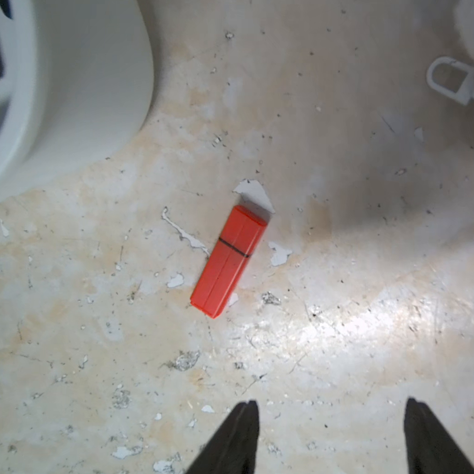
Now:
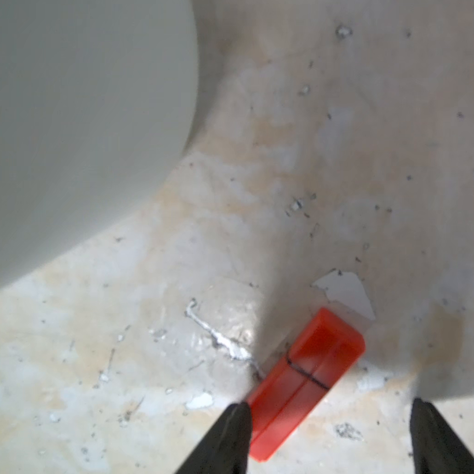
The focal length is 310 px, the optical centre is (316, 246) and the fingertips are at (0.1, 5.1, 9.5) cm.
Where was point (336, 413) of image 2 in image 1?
[260, 284]
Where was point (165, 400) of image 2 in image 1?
[154, 282]
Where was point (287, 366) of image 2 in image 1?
[220, 244]
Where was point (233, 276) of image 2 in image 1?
[187, 189]
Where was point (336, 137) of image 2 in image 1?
[234, 96]
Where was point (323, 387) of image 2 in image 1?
[243, 254]
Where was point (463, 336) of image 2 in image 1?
[330, 219]
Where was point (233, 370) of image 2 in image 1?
[193, 256]
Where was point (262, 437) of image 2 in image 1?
[211, 298]
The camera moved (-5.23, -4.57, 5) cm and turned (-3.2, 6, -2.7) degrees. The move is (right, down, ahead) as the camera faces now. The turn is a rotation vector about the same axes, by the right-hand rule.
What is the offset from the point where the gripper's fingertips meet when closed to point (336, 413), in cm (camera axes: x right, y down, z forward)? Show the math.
In image 1: (260, 284)
Lens distortion: small
Corrected for the turn = (260, 284) rotated by (3.2, -6, 2.7) degrees = (225, 264)
Disparity in y = 264 − 413 = -149 px
Pixels from centre = 264 − 246 = 18 px
Depth = (focal length × move down − pixels from centre × move ahead) / disparity = (310 × (-4.57) − 18 × 5) / (-149) = (-1416.7 − 90) / (-149) = -1506.7 / (-149) = 10.1 cm
Right of the camera ≈ 0.6 cm
Down from the camera ≈ 5.1 cm
Offset = (right, down, depth) − fingertips = (0.6, 5.1, 10.1) − (0.1, 5.1, 9.5) = (0.5, 0.0, 0.6) cm
Between the fingers? maybe
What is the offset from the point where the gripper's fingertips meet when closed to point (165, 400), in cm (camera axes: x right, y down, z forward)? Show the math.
In image 1: (154, 282)
Lens distortion: small
Corrected for the turn = (154, 282) rotated by (3.2, -6, 2.7) degrees = (110, 257)
Disparity in y = 257 − 400 = -143 px
Pixels from centre = 257 − 246 = 11 px
Depth = (focal length × move down − pixels from centre × move ahead) / disparity = (310 × (-4.57) − 11 × 5) / (-143) = (-1416.7 − 55) / (-143) = -1471.7 / (-143) = 10.3 cm
Right of the camera ≈ -5.1 cm
Down from the camera ≈ 4.8 cm
Offset = (right, down, depth) − fingertips = (-5.1, 4.8, 10.3) − (0.1, 5.1, 9.5) = (-5.2, -0.3, 0.8) cm
Between the fingers? no
